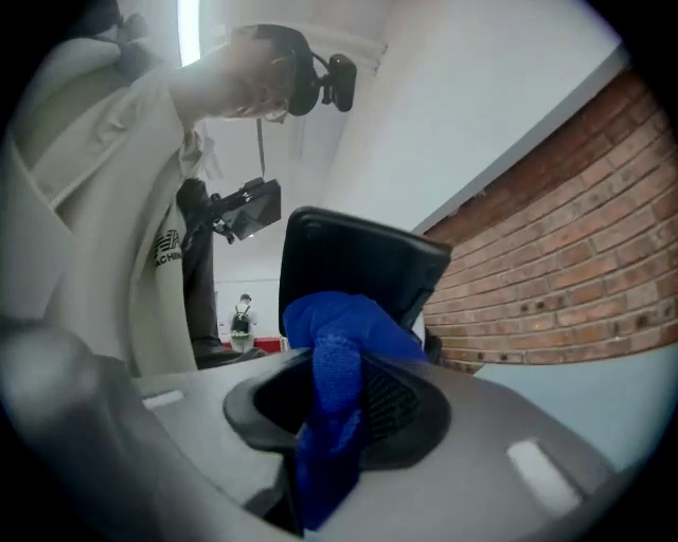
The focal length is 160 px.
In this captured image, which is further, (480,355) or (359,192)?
(359,192)

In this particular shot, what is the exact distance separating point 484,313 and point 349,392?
2.412 feet

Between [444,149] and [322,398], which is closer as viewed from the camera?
[322,398]

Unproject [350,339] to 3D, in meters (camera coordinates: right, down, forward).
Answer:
(0.006, 0.043, 0.095)

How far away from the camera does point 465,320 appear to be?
1.964 feet

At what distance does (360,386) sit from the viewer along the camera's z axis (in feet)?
0.28

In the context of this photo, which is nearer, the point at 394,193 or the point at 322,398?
the point at 322,398

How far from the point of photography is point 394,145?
0.70 m

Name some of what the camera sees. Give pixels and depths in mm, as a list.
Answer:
- bright blue cloth [337, 344]: 91 mm

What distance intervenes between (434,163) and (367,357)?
73.6 centimetres

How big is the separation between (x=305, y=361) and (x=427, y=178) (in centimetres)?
75.5

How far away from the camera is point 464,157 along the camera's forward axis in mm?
397

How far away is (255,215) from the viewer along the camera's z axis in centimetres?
21.5

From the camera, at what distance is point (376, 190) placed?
91.8 centimetres

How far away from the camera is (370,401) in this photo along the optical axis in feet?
0.26

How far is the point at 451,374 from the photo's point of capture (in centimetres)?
6.0

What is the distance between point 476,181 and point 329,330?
2.326ft

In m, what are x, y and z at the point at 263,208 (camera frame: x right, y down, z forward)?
(-0.112, -0.091, 0.213)
